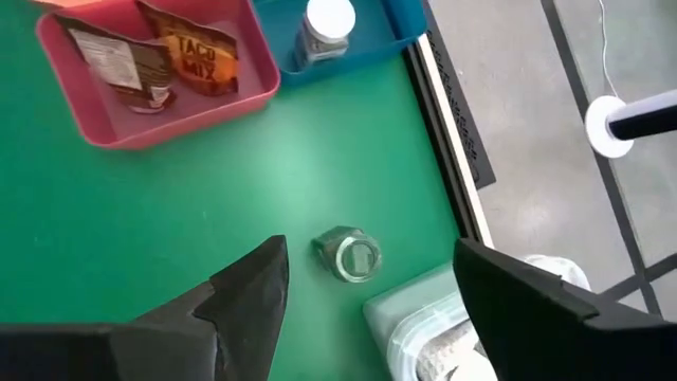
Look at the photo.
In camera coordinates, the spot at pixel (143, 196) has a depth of 0.365 m.
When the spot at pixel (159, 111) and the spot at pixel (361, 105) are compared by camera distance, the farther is the spot at pixel (361, 105).
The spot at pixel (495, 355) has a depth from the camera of 0.084 m.
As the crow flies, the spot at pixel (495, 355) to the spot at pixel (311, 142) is 0.355 m.
